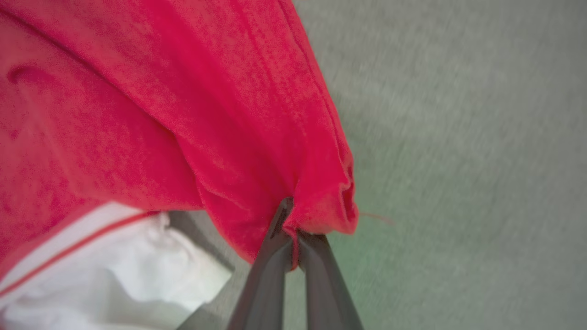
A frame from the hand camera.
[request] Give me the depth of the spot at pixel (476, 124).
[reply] 11.8 cm
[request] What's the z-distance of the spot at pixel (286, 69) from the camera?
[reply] 10.5 cm
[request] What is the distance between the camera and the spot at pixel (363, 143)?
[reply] 11.6 cm
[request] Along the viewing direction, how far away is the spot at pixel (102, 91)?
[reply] 10.0 cm
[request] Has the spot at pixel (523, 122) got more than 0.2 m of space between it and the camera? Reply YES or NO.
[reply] NO
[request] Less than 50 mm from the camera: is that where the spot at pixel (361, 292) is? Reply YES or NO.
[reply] NO
